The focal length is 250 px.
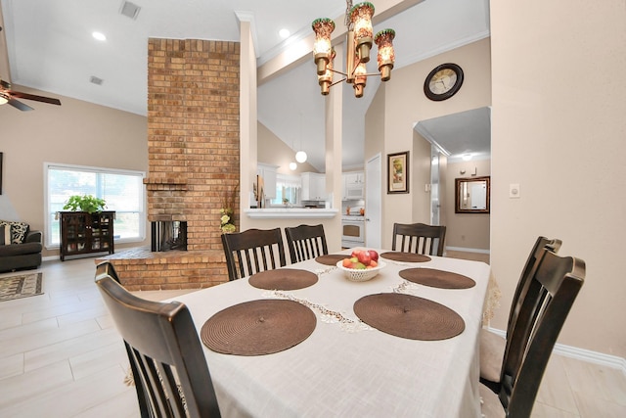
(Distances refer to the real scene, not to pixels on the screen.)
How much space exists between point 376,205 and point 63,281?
4632mm

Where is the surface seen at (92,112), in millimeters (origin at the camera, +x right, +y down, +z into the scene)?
(-4381, -1923, 4938)

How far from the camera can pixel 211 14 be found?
2871mm

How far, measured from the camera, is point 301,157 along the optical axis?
223 inches

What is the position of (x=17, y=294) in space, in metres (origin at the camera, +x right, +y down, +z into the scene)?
(-3.40, 0.98, 2.85)

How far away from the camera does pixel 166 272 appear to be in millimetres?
2992

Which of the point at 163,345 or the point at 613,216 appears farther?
the point at 613,216

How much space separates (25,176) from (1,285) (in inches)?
88.6

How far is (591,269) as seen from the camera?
5.47 ft

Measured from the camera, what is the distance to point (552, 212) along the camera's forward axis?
1.77 meters

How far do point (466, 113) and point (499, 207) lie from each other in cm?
174

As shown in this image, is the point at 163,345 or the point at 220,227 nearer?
the point at 163,345

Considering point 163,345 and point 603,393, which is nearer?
point 163,345

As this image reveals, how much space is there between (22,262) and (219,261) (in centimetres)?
337

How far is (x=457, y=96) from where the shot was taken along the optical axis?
3117mm

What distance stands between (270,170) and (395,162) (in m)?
3.44

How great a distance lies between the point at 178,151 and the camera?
130 inches

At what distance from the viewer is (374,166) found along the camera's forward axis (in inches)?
164

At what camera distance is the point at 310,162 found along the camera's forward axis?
287 inches

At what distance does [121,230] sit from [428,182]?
6.40m

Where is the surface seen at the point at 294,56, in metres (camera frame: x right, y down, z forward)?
(-0.24, -2.02, 3.29)

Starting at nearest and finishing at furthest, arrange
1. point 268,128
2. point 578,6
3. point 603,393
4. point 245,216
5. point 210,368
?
point 210,368
point 603,393
point 578,6
point 245,216
point 268,128

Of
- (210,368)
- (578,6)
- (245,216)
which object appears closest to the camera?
(210,368)
